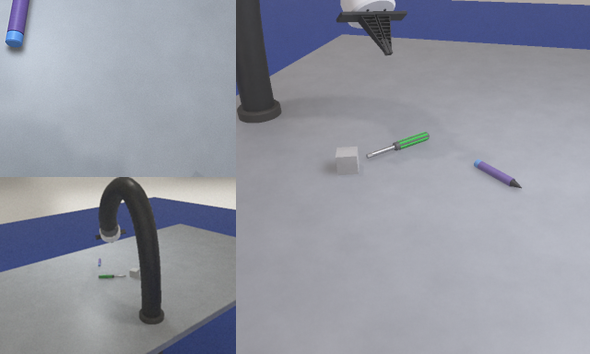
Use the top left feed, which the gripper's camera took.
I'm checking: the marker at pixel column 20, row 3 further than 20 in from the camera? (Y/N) N
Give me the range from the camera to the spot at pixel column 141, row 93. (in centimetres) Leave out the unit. 31.0
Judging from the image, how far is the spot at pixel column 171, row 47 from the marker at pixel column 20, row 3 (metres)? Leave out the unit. 0.145
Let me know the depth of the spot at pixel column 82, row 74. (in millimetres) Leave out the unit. 308
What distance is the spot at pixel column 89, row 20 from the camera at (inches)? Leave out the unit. 12.9
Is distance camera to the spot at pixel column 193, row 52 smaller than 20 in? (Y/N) Y
